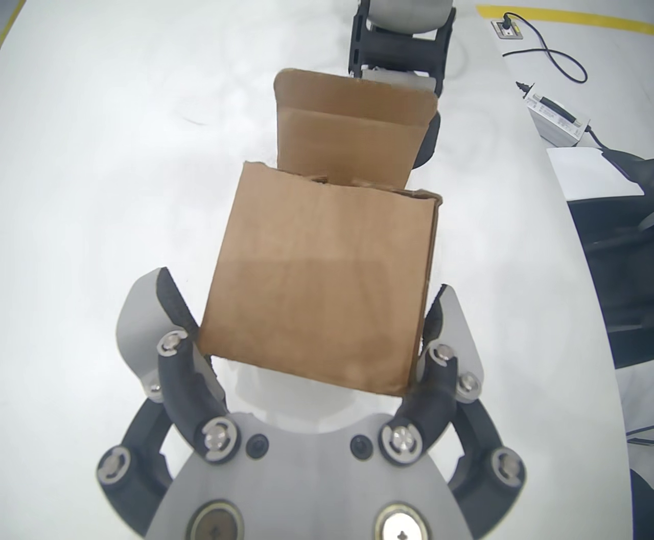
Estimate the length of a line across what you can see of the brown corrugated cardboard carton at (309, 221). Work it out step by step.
True size ≈ 8.3 cm
Endpoints: (233, 205), (432, 249)
Apparent size = sqrt((432 - 233)^2 + (249 - 205)^2) = 204 px
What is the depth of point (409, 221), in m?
0.10
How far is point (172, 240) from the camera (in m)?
0.18
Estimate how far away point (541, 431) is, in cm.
14.9
